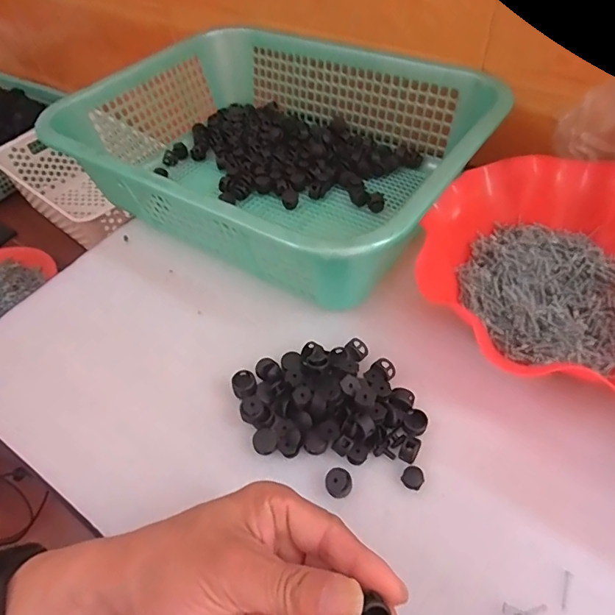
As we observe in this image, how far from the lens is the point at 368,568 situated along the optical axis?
0.695 ft

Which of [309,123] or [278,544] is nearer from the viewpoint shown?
[278,544]

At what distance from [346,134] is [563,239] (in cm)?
27.4

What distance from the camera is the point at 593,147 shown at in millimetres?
414

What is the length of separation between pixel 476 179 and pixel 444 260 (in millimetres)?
90

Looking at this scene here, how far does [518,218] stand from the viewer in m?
0.42

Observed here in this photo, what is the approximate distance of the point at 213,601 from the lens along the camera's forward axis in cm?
20.4

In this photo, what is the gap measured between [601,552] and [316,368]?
0.20 metres

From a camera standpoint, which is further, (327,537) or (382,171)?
(382,171)

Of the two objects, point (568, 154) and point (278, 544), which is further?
point (568, 154)

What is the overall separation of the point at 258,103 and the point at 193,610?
0.58 metres

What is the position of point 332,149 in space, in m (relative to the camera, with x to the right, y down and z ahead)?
(0.028, -0.176, 0.530)

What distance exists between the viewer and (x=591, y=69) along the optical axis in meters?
0.41

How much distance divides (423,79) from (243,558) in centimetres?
46.9

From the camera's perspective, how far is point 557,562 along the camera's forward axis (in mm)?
272

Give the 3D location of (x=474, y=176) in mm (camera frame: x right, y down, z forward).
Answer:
(148, -116, 421)

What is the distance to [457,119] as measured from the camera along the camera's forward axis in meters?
0.48

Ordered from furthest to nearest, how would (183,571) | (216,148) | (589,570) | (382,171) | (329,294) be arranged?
(216,148), (382,171), (329,294), (589,570), (183,571)

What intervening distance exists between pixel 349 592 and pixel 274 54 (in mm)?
571

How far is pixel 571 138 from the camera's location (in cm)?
42.0

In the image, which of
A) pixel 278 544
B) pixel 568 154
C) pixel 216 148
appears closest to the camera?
pixel 278 544

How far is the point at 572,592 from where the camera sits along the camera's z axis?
0.861ft

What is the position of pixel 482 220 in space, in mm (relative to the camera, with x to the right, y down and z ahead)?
(156, -78, 425)
